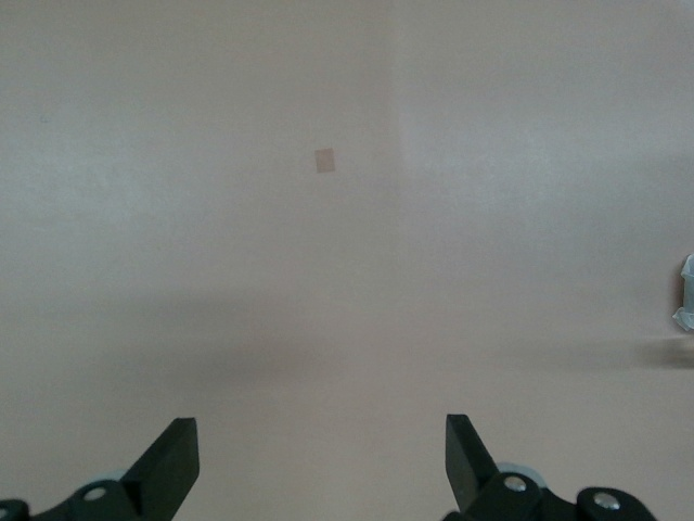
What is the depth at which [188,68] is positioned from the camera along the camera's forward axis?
0.538 m

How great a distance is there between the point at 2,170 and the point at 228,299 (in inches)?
13.45

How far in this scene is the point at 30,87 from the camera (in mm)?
542

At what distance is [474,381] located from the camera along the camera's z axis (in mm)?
573

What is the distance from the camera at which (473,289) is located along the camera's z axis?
1.842 feet

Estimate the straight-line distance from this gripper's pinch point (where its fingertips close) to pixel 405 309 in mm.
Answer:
409

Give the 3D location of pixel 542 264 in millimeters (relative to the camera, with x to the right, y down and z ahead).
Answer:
(256, -1, 558)

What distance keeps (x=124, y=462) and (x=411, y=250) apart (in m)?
0.500

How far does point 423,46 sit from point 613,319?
0.441m

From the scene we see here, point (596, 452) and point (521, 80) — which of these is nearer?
point (521, 80)

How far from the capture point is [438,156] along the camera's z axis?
1.792 feet

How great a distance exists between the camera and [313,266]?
1.838ft

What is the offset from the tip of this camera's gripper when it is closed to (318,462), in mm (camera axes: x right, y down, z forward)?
(-35, 214, 421)

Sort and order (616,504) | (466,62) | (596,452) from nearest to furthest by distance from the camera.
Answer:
(616,504) → (466,62) → (596,452)

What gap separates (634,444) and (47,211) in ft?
2.833

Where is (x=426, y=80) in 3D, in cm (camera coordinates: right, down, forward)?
(9.8, -23.7, 53.8)

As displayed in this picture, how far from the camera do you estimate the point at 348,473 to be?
1.923ft

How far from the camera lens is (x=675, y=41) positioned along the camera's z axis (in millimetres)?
531

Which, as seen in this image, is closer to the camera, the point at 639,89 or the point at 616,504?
the point at 616,504

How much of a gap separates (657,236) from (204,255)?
60.4 centimetres

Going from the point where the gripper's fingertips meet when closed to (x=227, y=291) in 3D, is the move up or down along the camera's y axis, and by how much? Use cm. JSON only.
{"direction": "up", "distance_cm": 2.7}

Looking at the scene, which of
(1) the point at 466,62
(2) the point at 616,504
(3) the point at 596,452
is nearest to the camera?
(2) the point at 616,504

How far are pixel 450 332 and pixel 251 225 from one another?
30.3 cm

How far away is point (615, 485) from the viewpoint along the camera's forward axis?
585 mm

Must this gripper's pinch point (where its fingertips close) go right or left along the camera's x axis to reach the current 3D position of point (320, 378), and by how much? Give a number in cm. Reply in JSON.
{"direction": "left", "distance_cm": 3.1}

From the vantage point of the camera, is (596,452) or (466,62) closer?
(466,62)

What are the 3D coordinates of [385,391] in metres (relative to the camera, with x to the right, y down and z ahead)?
(0.048, 0.172, 0.575)
